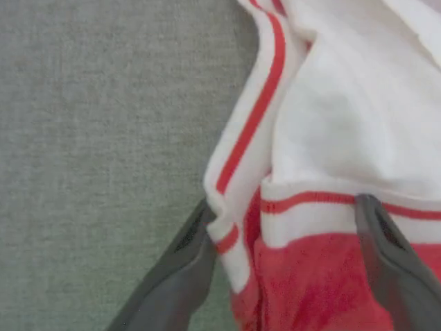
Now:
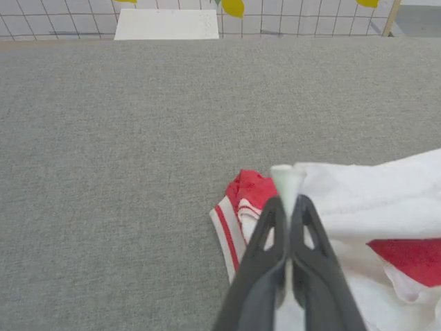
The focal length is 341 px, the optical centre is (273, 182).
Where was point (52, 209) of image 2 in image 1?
out of view
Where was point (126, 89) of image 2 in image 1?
out of view
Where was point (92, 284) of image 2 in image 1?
out of view
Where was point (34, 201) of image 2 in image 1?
out of view
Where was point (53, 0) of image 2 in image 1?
out of view
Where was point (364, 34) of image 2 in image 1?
out of view
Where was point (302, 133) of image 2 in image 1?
out of view
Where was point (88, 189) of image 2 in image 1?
out of view
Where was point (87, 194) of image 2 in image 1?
out of view
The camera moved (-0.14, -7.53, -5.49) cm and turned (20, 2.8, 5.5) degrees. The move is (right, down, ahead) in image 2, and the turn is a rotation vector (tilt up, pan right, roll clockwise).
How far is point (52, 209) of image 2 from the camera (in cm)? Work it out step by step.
Match in image 1: out of view, so can't triangulate
Depth by eye ≈ 21.9 cm
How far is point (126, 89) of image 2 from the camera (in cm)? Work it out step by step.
Match in image 1: out of view, so can't triangulate
Depth by eye ≈ 29.1 cm
